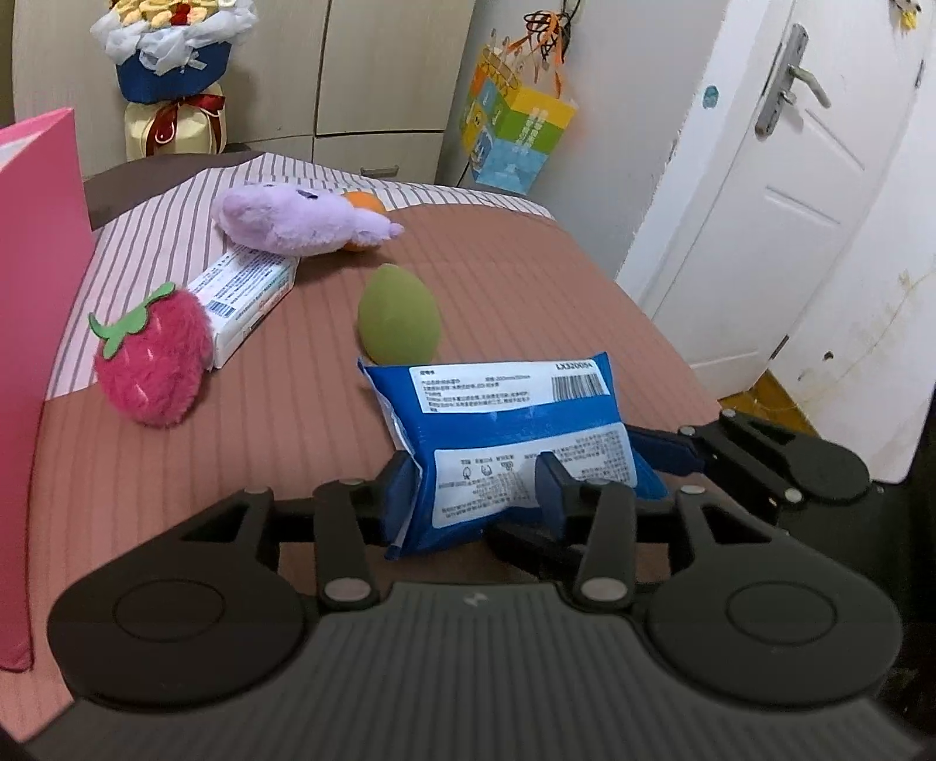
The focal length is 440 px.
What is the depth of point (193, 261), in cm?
23.7
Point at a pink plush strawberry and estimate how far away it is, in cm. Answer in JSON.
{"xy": [152, 360], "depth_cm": 14.0}
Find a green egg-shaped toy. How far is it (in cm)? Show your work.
Position in the image: (399, 321)
Edges: (358, 314), (441, 316)
Span in the image = √((441 − 358)² + (316 − 314)²) = 83 px
Physical span ≈ 4.1 cm
Depth = focal length × physical span / span in the image = 440 × 4.1 / 83 = 21.7 cm
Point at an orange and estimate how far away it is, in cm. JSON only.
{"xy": [366, 202], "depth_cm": 26.1}
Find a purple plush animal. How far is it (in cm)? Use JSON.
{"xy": [292, 219], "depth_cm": 20.0}
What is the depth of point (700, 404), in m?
0.263
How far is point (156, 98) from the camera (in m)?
0.441
